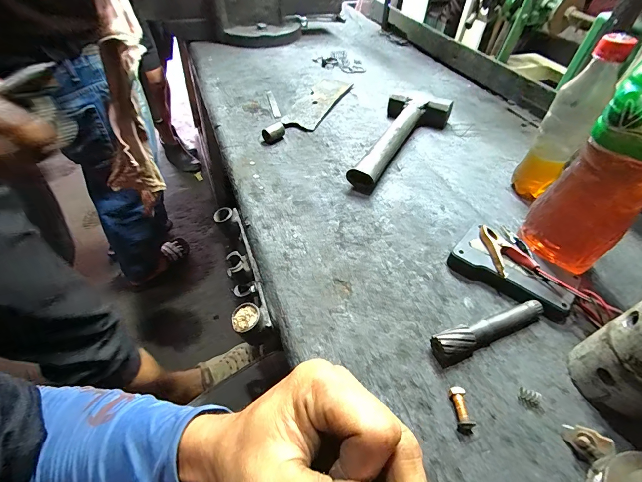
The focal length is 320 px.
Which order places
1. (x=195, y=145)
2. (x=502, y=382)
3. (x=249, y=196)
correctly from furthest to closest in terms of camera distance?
(x=195, y=145), (x=249, y=196), (x=502, y=382)

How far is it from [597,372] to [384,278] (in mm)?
187

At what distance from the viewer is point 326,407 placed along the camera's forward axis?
0.153 m

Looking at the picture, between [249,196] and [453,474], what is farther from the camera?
[249,196]

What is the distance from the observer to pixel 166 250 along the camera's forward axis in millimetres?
1420

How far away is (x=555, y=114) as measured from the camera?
38.0cm

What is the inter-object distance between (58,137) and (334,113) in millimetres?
436

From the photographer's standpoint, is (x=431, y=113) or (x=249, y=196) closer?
(x=249, y=196)

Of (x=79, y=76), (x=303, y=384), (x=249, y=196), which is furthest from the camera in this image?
(x=79, y=76)

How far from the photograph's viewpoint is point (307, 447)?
0.158m

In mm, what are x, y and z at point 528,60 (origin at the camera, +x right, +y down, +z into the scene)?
(717, -625, 1114)

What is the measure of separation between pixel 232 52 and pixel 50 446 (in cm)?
85.5

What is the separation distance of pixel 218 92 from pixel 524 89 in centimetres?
62.3

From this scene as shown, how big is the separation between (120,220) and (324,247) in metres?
0.962

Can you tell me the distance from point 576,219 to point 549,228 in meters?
0.026

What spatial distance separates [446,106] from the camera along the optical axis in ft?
1.840

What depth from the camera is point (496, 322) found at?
29.7 cm

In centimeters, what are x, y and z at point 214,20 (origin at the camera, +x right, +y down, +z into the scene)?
(-26.4, -54.7, 79.9)

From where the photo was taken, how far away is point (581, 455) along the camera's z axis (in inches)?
9.43

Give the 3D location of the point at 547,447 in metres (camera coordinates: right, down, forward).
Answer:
(0.171, 0.156, 0.243)

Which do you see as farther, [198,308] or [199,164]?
[199,164]

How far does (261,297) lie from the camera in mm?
340

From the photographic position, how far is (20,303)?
0.510 m
